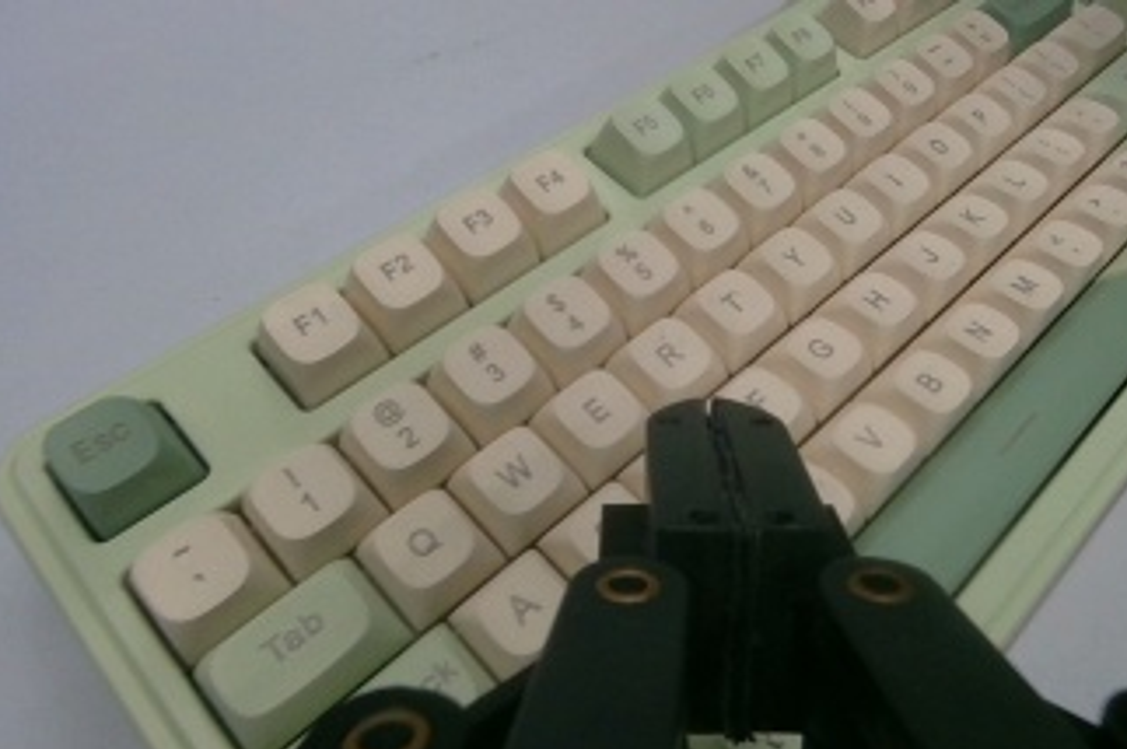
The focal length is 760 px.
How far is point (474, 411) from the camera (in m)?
0.14
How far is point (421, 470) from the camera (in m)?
0.13
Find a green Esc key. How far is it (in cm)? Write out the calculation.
Position in the image: (124, 463)
Edges: (84, 406), (152, 508)
Span in pixels = √((152 - 84)² + (508 - 406)²) = 123 px
Real span ≈ 2.0 cm
Depth = focal length · real span / span in pixels = 760 · 2.0 / 123 = 12.4 cm
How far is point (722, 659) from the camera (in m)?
0.08
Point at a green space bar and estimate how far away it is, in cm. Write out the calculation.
Position in the image: (950, 516)
Edges: (987, 400), (1057, 463)
Span in pixels = √((1057 - 987)² + (463 - 400)²) = 94 px
Real span ≈ 1.7 cm
Depth = focal length · real span / span in pixels = 760 · 1.7 / 94 = 13.7 cm
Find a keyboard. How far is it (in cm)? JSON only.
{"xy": [932, 222], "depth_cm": 17.3}
